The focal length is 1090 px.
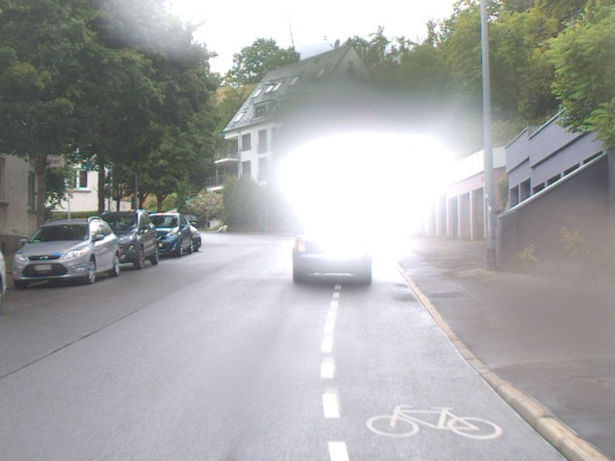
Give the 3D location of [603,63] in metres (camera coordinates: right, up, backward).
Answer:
(7.48, 4.02, -27.99)

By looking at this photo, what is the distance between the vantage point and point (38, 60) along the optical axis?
2546 cm

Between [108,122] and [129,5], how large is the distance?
164 inches

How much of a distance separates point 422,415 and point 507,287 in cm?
1297

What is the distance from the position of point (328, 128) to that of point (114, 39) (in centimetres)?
4794

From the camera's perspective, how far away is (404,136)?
7900cm

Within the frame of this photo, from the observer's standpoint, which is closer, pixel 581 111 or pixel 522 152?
pixel 581 111

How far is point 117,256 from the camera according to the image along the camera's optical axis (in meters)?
27.8

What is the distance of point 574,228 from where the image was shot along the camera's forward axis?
89.0 ft

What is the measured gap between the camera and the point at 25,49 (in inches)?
1065

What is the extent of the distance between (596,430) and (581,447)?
0.51 meters

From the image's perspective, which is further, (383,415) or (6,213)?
(6,213)

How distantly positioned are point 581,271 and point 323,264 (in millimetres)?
7559

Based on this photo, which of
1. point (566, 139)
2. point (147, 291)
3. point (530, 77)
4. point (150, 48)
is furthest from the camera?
point (530, 77)

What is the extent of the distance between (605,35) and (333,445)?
2111cm

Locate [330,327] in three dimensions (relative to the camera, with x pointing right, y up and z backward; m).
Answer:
(0.31, -1.26, -14.95)

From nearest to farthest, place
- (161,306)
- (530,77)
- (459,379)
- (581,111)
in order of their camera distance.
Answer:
(459,379) < (161,306) < (581,111) < (530,77)

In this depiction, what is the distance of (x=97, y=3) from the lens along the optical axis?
98.6ft

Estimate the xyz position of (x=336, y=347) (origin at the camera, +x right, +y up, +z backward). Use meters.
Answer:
(0.34, -1.30, -12.87)

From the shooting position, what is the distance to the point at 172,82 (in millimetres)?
37340

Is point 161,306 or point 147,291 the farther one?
point 147,291

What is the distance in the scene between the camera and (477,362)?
11.7 m

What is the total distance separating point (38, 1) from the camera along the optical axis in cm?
2334
